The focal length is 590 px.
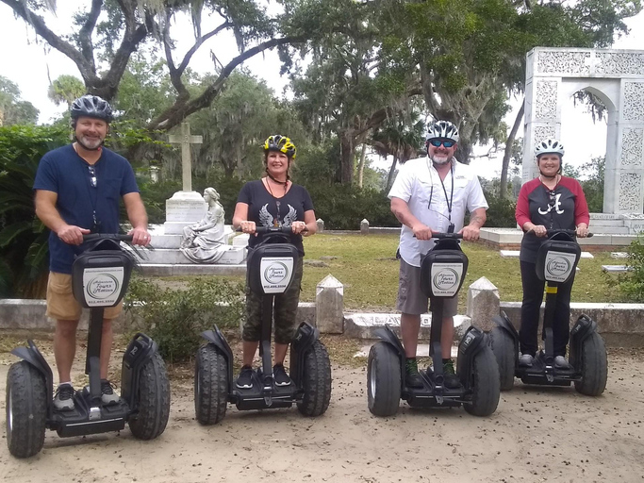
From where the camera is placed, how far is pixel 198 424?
11.8 ft

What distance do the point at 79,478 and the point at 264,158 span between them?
2.09 metres

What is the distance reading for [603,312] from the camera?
5.57 metres

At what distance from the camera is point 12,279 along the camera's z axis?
19.2 feet

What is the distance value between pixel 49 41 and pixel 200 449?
16.9 meters

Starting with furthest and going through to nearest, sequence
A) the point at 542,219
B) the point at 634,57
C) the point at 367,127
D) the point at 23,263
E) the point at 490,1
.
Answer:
the point at 367,127 > the point at 490,1 > the point at 634,57 > the point at 23,263 > the point at 542,219

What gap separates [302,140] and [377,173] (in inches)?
1521

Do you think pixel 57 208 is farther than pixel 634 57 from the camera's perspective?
No

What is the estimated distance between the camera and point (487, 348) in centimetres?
374

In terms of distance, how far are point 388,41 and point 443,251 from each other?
53.4 feet

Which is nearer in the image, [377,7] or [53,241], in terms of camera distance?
[53,241]

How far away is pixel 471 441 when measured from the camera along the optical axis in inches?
135

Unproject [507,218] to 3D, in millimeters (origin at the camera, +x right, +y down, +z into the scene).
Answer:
(6167, -767, 19659)

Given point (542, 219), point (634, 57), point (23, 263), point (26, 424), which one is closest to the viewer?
point (26, 424)

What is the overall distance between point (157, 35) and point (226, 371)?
1563cm

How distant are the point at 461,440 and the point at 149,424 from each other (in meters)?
1.78

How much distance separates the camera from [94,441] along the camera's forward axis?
3.31m

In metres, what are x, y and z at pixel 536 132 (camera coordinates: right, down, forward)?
(5.17, -2.63, 14.30)

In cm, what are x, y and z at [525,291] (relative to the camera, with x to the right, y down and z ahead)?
(151, 38, 440)

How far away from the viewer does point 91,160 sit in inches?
128

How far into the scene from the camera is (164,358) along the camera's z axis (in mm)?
4799

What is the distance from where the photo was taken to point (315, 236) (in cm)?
1819
